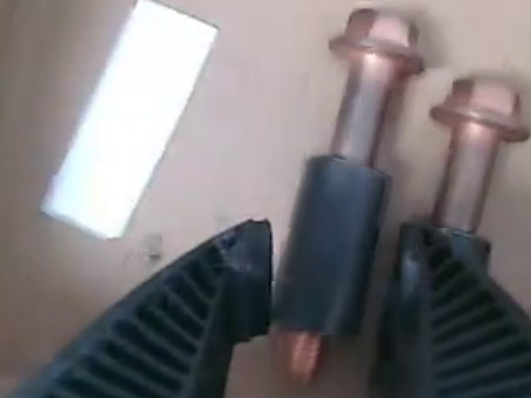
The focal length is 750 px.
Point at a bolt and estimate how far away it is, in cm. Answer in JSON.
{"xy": [480, 109], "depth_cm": 15.3}
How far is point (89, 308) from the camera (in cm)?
15.7
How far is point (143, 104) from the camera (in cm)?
16.4
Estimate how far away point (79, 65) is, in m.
0.165
